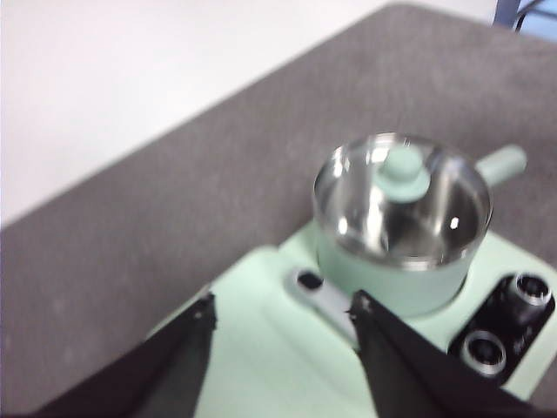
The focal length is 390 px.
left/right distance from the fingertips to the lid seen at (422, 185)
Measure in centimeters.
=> My estimate is 11.8 centimeters right.
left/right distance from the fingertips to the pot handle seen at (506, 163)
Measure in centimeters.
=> My estimate is 23.3 centimeters right.
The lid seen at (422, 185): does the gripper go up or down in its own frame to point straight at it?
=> Move down.
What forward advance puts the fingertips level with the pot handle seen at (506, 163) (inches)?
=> 12.1 inches.
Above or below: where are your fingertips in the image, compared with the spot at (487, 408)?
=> The fingertips appear above the spot at (487, 408) in the image.
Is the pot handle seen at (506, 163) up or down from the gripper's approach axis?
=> Shift down.
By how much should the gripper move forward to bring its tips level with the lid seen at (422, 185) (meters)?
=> Estimated 0.225 meters.
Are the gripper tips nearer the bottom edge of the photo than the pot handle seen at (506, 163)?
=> Yes.
